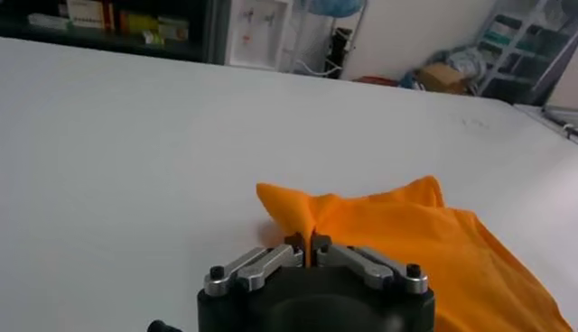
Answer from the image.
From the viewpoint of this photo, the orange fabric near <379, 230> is 11.5in away.
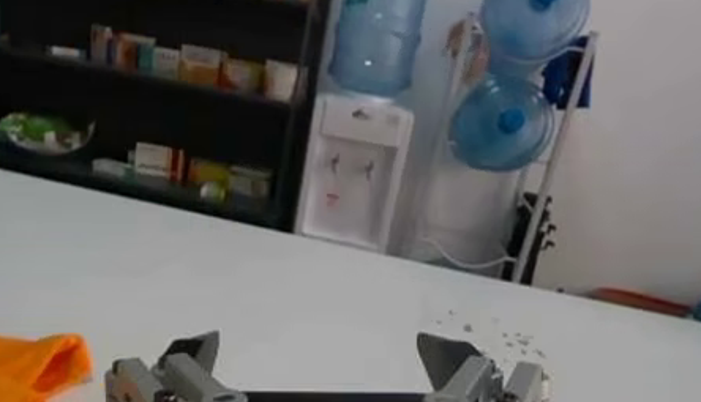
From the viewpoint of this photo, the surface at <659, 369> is 21.5in away.
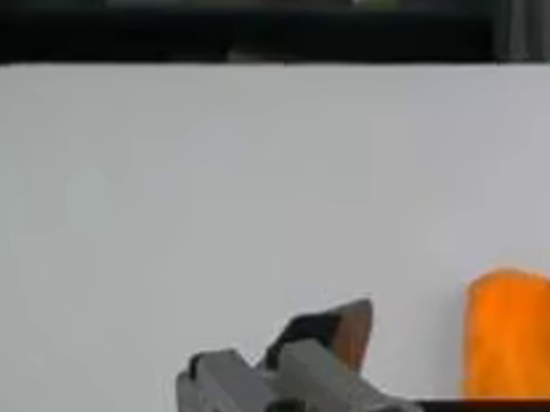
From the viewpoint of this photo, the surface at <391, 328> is 13.4in away.
